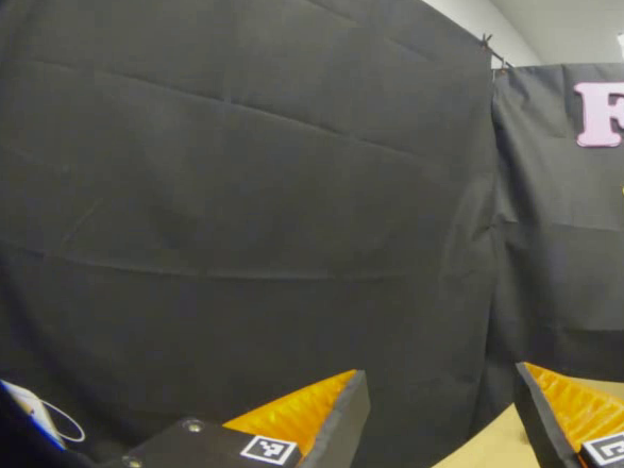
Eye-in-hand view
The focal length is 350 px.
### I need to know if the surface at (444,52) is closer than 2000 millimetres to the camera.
Yes

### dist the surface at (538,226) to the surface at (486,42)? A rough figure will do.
~100 centimetres

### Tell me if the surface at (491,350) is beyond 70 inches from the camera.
No

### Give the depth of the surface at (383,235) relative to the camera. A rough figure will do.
~87 centimetres

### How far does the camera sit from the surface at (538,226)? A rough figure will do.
~94 centimetres

